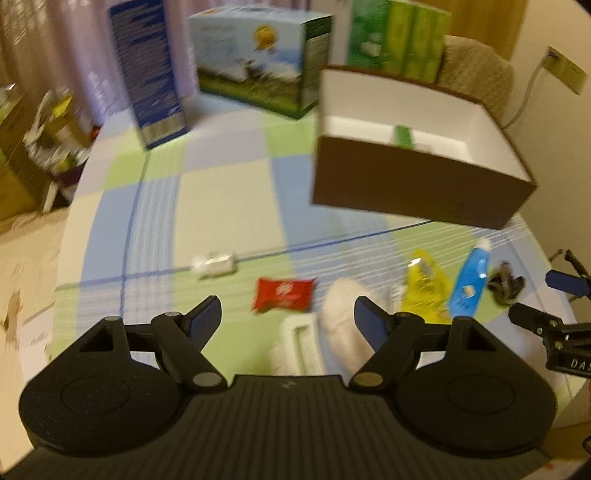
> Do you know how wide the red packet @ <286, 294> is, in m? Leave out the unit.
0.031
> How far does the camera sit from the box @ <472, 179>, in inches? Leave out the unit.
11.7
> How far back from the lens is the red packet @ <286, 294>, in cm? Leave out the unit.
28.2
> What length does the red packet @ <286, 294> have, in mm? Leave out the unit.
62
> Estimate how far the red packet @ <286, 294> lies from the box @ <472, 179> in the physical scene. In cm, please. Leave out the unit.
27.7
